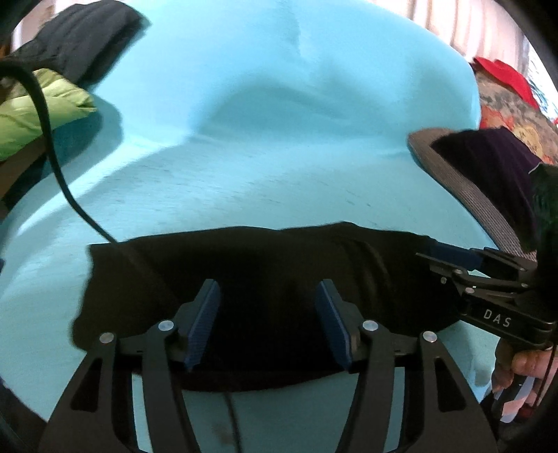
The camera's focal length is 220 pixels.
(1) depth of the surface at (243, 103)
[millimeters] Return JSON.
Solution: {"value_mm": 440}
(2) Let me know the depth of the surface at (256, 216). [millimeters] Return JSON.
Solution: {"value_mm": 272}
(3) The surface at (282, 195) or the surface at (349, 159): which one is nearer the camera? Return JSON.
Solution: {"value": "surface at (282, 195)"}
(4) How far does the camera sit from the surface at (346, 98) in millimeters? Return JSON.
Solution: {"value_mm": 450}
